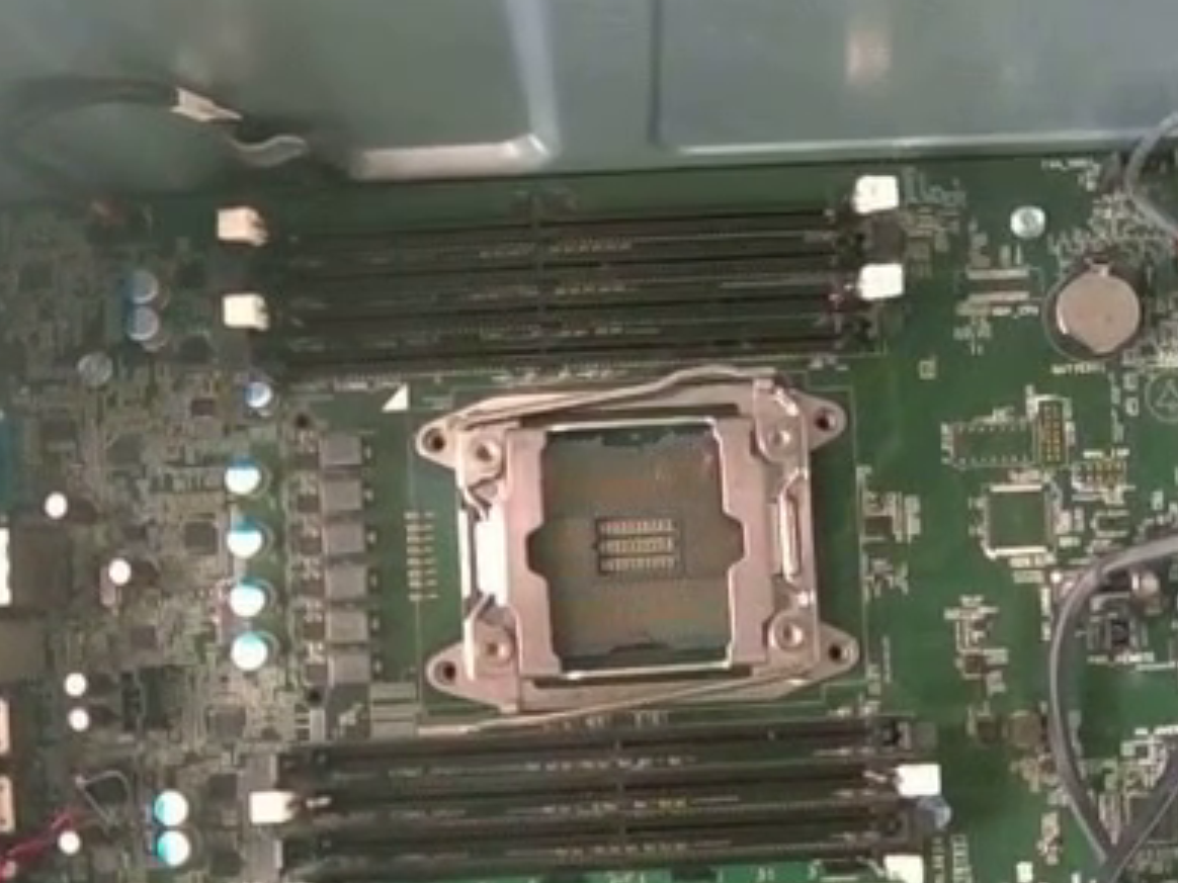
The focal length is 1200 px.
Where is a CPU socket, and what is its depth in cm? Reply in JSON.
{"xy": [639, 568], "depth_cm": 28.8}
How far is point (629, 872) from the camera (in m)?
0.283
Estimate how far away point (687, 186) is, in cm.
29.1
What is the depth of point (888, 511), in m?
0.291
